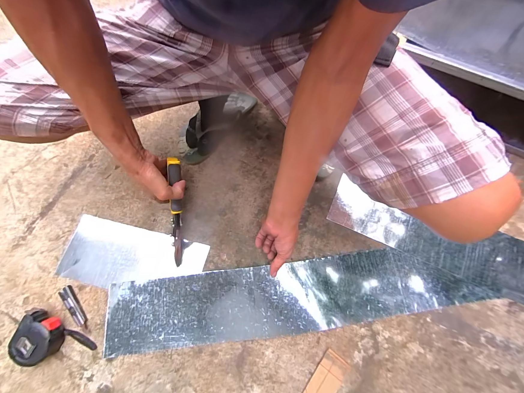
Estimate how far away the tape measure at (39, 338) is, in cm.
42.9
